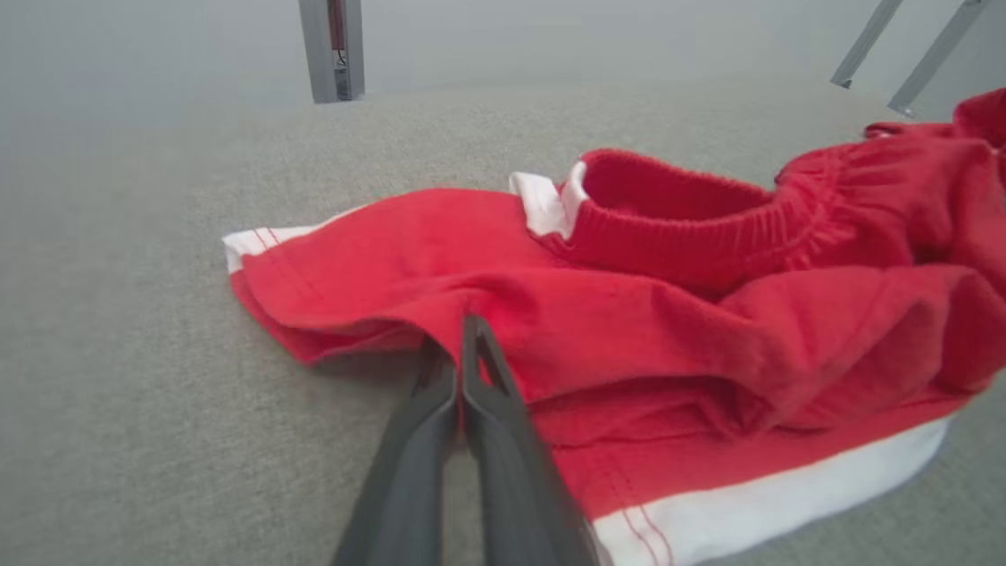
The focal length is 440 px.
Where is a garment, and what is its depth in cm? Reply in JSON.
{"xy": [754, 334], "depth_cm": 11.4}
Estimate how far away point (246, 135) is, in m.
0.26
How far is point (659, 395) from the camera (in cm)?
13.7
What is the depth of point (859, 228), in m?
0.13
